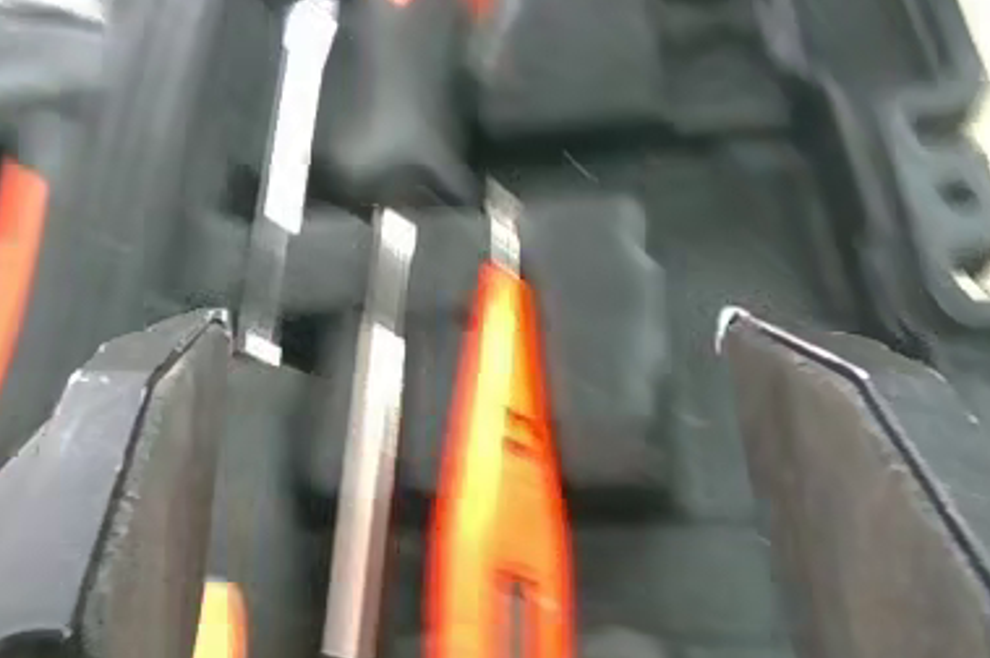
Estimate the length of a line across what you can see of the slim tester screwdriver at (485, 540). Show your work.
Physical size ≈ 2.0 cm
Endpoints: (429, 539), (567, 542)
Apparent size = √((567 − 429)² + (542 − 539)²) = 138 px
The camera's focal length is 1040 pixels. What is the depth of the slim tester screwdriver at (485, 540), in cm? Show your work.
Depth = focal length × physical size / apparent size = 1040 × 2.0 / 138 = 15.1 cm
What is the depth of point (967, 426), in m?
0.09
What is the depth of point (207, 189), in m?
0.20
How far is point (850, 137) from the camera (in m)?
0.17
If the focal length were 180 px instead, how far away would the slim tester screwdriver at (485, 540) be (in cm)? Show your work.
Depth = focal length × physical size / apparent size = 180 × 2.0 / 138 = 2.6 cm
